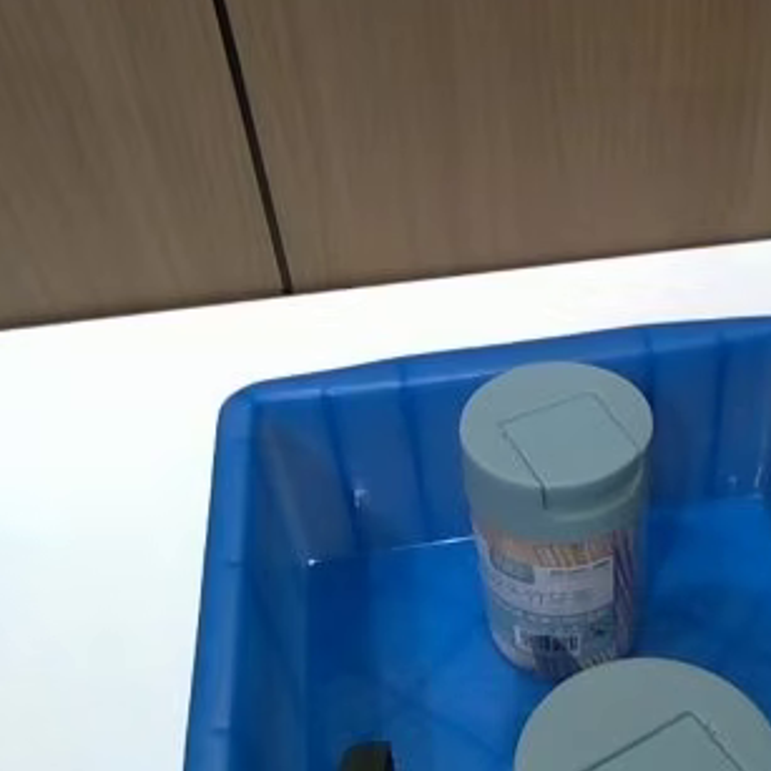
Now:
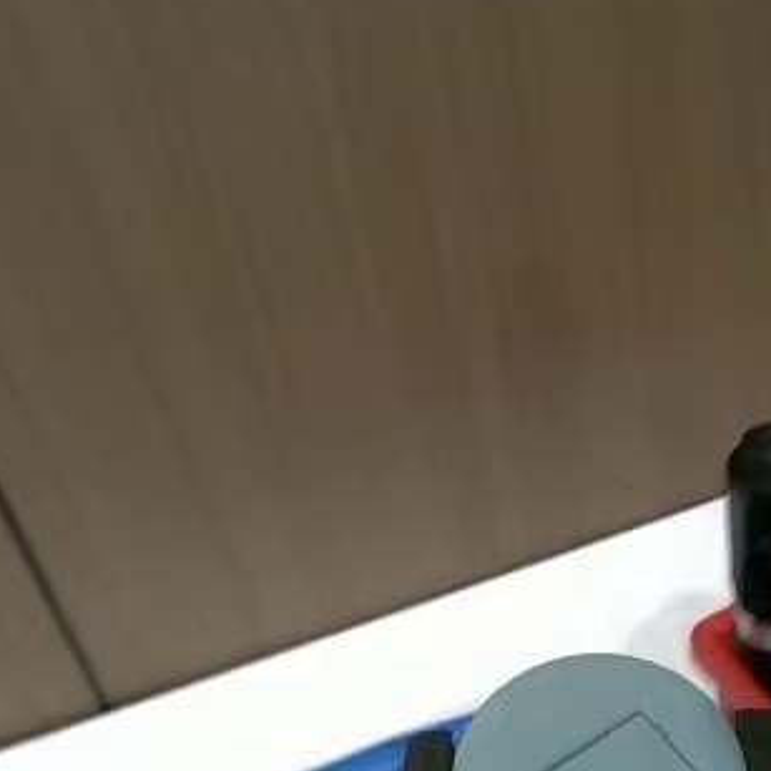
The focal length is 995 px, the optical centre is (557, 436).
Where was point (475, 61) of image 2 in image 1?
out of view
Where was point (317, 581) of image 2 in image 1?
[534, 201]
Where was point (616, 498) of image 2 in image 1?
out of view
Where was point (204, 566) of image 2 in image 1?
[419, 151]
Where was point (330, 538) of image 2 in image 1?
[559, 152]
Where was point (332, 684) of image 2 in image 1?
[534, 314]
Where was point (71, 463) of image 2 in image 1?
out of view
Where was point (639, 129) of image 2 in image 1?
out of view
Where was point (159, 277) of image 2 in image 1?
out of view
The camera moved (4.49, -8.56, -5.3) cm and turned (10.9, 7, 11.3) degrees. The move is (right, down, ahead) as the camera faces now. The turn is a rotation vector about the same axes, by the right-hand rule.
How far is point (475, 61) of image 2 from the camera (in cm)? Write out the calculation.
Same point in image 1: out of view, so can't triangulate
Depth by eye ~ 42.7 cm
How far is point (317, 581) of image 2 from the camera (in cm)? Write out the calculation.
Same point in image 1: (534, 201)
Lens distortion: small
Corrected for the turn = (534, 201) rotated by (-10.9, -7, -11.3) degrees = (387, 413)
Disparity in y = 413 - 581 = -168 px
Pixels from centre = 413 - 436 = -23 px
Depth = (focal length * move down - pixels from centre * move ahead) / disparity = (995 * (-8.56) - (-23) * (-5.3)) / (-168) = (-8517.2 - 121.9) / (-168) = -8639.1 / (-168) = 51.4 cm
